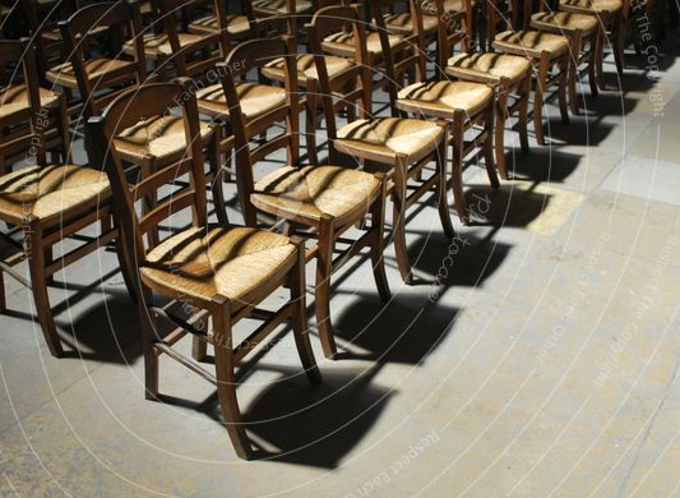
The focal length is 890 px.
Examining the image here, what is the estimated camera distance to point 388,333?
129 inches

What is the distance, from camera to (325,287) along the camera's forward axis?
3.11 metres

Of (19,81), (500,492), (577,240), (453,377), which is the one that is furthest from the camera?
(19,81)

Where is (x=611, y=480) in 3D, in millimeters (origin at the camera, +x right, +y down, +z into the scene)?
(775, 662, 2586)

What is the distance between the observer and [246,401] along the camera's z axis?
2897mm

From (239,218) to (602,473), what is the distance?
211cm

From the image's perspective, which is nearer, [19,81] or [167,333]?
[167,333]

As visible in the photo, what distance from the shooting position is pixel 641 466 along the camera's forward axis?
265 centimetres

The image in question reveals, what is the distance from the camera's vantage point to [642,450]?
107 inches

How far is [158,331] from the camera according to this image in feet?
10.0

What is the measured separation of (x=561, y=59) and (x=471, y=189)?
1.37 m

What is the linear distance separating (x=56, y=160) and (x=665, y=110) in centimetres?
364

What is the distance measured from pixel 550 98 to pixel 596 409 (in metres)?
3.29

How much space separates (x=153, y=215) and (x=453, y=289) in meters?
1.31

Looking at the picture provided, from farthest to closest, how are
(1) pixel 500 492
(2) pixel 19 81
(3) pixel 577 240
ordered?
1. (2) pixel 19 81
2. (3) pixel 577 240
3. (1) pixel 500 492

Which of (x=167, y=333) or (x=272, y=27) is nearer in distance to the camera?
(x=167, y=333)

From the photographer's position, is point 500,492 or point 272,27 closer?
point 500,492

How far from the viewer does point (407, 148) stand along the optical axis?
11.9 ft

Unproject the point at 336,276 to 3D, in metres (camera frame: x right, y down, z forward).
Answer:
(-0.02, 0.11, 3.66)

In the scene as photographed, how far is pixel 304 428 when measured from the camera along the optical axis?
2.78m

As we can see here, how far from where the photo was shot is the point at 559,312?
134 inches

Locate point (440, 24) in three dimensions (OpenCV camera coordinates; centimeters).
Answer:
(50, -112, 446)

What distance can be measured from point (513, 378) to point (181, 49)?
7.79 ft
